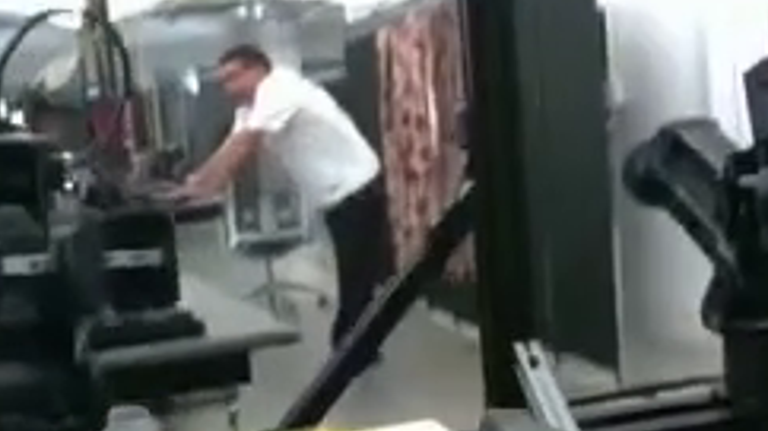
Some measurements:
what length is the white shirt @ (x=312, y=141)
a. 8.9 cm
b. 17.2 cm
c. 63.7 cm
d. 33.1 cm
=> c
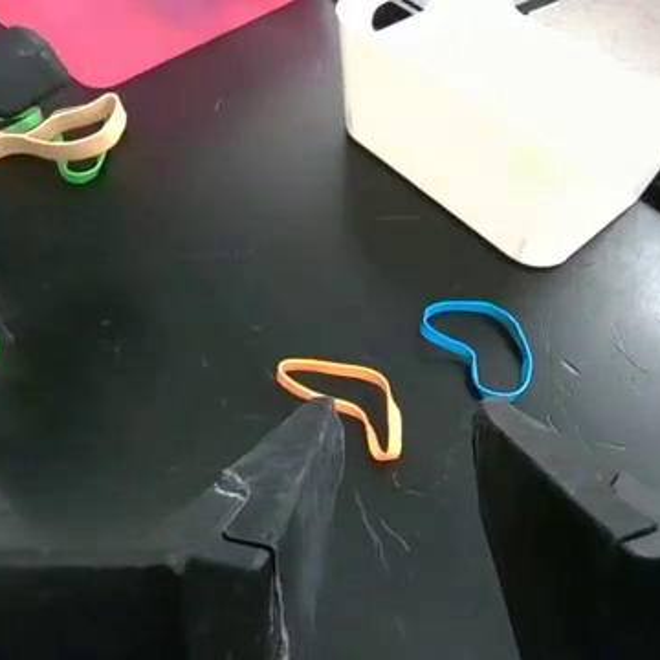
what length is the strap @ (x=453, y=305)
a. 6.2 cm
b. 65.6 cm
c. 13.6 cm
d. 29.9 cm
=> a
